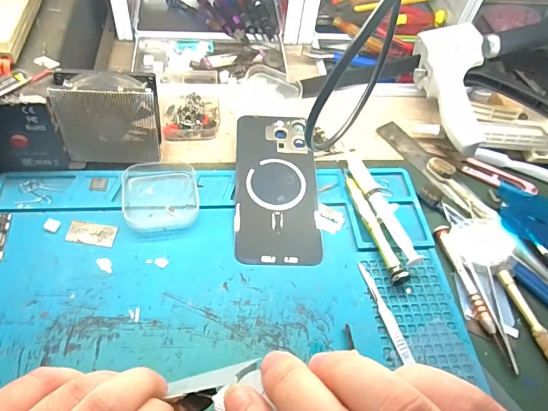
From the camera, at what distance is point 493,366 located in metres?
0.32

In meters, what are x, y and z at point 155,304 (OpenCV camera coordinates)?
(-0.089, 0.075, 0.315)

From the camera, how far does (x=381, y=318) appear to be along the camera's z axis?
1.081 feet

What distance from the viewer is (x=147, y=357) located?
0.964ft

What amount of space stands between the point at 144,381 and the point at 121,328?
12.8 cm

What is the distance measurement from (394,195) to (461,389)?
0.28 m

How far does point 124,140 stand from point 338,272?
0.726 ft

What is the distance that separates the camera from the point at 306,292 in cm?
33.6

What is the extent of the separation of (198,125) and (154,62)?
0.375 feet

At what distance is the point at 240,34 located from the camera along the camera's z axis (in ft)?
1.64

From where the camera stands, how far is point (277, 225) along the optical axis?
36.4 cm

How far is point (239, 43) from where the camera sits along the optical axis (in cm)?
51.2

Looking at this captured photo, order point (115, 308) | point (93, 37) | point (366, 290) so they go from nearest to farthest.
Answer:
point (115, 308) → point (366, 290) → point (93, 37)

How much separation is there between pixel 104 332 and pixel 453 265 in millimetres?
284

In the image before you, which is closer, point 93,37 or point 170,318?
point 170,318

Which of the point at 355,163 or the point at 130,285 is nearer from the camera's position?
the point at 130,285

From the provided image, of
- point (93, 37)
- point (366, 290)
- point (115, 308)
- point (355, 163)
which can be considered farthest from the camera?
point (93, 37)

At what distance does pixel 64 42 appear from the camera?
355 mm

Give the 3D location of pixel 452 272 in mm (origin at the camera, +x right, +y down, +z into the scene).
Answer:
(150, 56, 363)

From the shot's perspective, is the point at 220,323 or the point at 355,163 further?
the point at 355,163

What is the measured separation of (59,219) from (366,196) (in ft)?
0.87

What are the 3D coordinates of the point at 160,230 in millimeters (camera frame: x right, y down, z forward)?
(-96, 21, 351)

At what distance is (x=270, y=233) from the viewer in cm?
36.0
